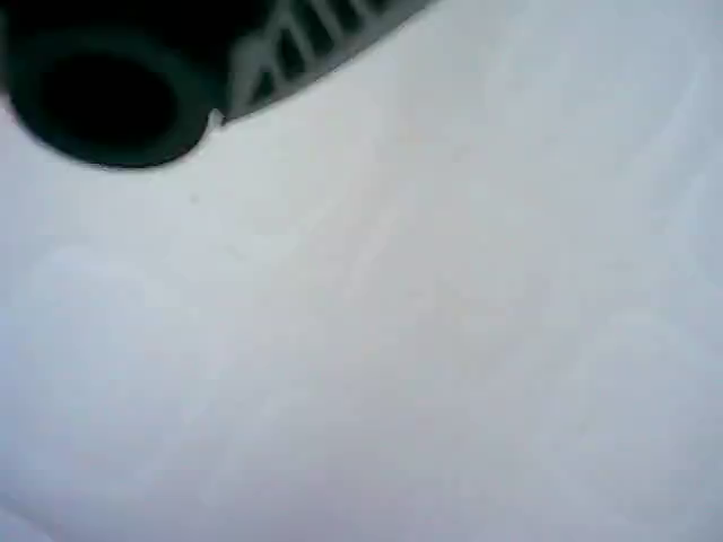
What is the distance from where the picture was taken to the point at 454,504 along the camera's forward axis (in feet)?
0.961

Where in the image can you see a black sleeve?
[102, 106]
